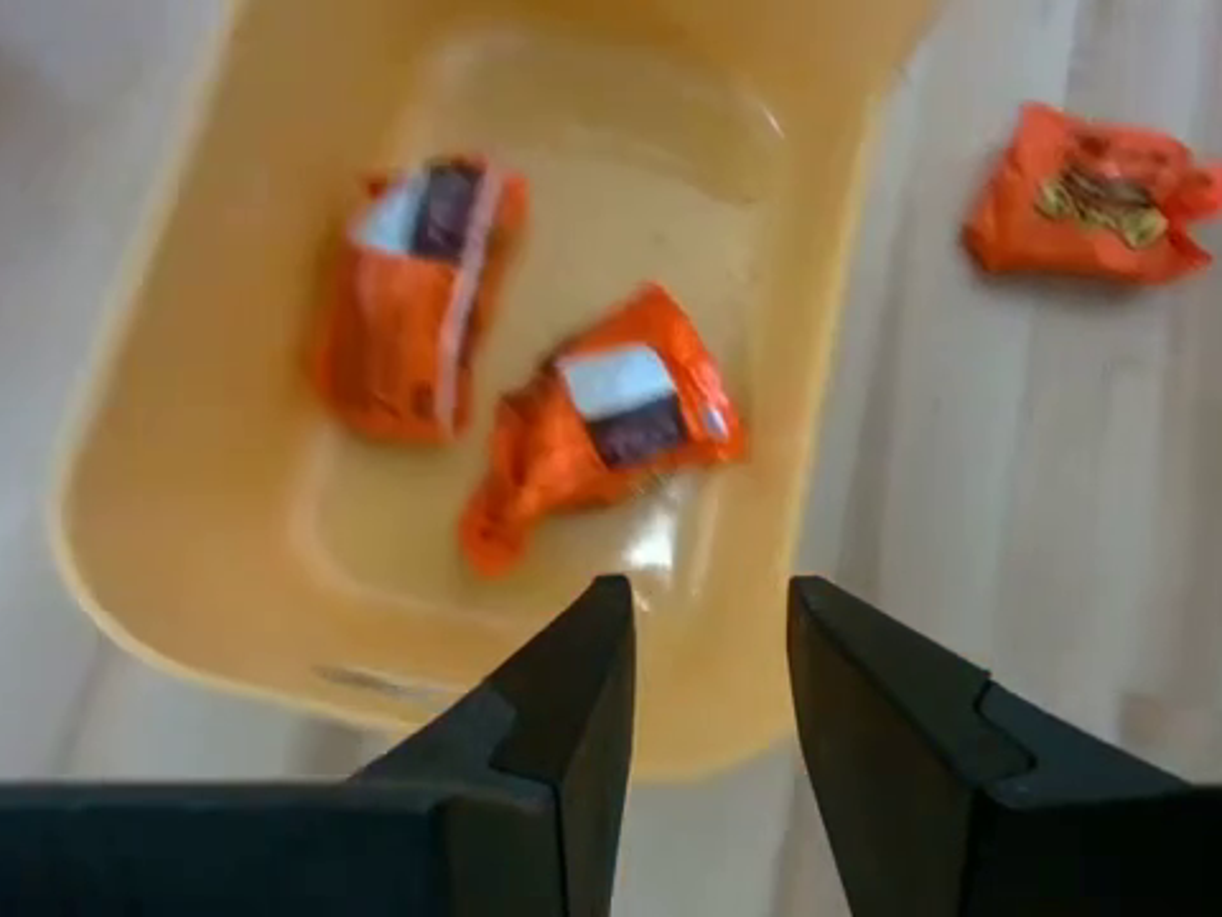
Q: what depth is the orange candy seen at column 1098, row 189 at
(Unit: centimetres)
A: Roughly 24 cm from the viewpoint.
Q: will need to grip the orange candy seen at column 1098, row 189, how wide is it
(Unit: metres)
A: 0.06 m wide.
